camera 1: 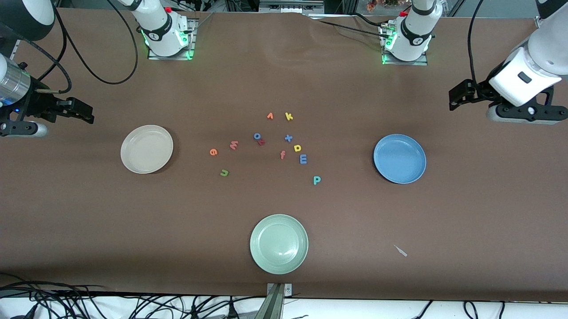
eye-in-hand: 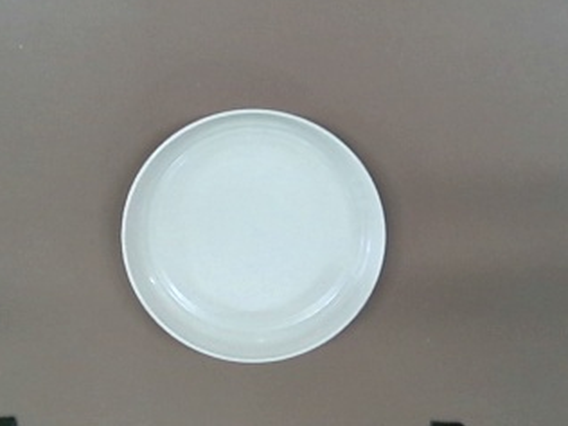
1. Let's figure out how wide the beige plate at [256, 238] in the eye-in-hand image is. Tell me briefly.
Somewhere near 7.9 inches.
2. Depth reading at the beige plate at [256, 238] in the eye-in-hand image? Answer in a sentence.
The depth is 21.4 inches.
